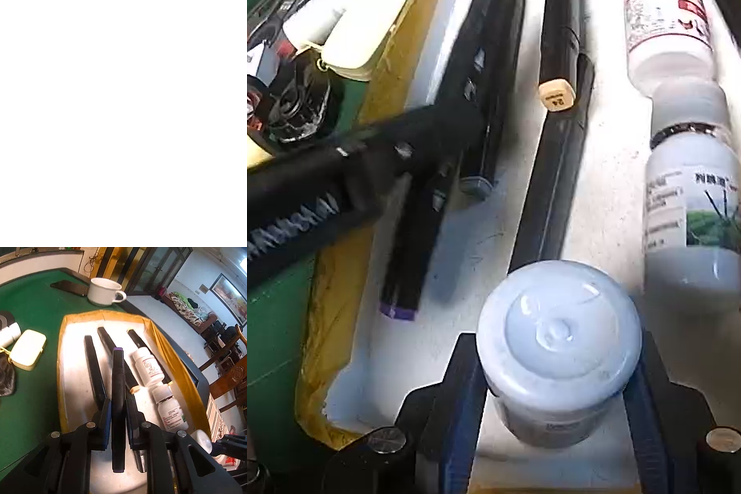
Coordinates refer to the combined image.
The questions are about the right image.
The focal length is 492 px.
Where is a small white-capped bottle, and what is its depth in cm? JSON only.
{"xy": [561, 335], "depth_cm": 10.2}
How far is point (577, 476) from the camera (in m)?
0.15
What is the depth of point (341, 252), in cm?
19.9
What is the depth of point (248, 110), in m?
0.29
